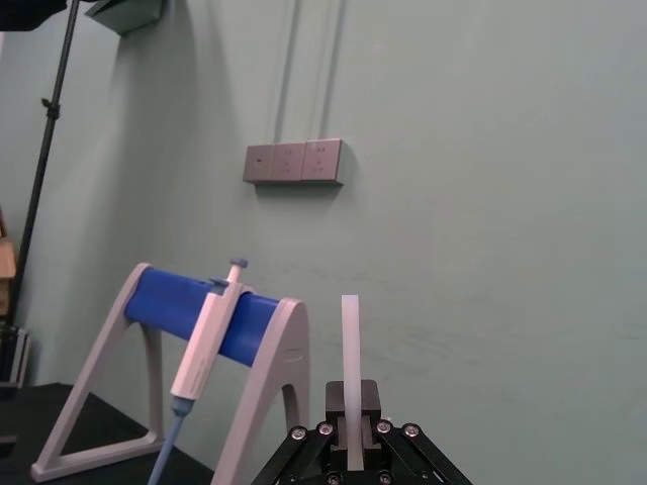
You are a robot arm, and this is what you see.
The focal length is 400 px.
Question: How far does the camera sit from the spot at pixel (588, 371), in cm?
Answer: 56.3 cm

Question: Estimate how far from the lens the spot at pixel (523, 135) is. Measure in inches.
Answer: 25.7 in

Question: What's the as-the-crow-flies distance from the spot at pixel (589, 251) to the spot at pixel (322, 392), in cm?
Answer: 52.7 cm

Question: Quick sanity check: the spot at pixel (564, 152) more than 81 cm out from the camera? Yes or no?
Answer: No

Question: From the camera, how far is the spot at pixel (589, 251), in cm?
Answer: 58.2 cm

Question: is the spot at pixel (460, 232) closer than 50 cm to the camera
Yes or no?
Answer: No

